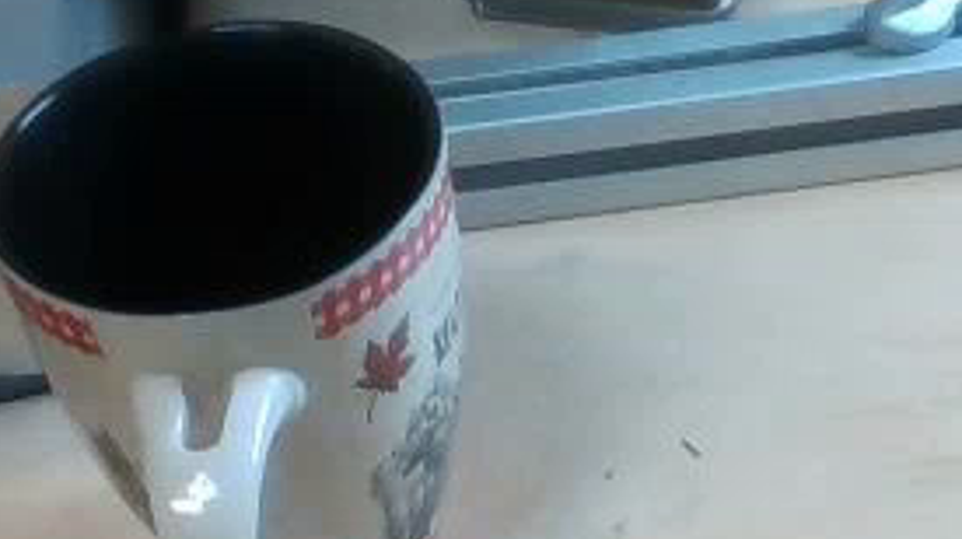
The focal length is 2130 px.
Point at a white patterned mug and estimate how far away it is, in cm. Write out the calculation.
Pixel: (239, 316)
Endpoints: (36, 355), (463, 355)
Apparent size = 463 − 36 = 427 px
True size ≈ 7.6 cm
Distance from the camera = focal length × true size / apparent size = 2130 × 7.6 / 427 = 37.9 cm
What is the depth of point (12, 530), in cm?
46.4
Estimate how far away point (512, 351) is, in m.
0.49
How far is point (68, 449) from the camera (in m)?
0.48
